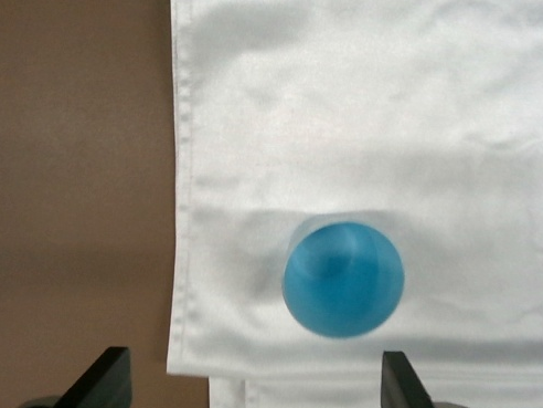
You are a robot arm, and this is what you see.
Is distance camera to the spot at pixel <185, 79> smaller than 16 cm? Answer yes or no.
No.
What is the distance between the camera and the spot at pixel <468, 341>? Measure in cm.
That's 34.8 cm.
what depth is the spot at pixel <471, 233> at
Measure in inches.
The camera is 13.5 in from the spot at pixel <471, 233>.
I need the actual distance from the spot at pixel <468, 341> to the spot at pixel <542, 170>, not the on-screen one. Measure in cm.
It's about 15.2 cm.
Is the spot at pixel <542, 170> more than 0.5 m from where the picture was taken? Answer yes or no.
No.
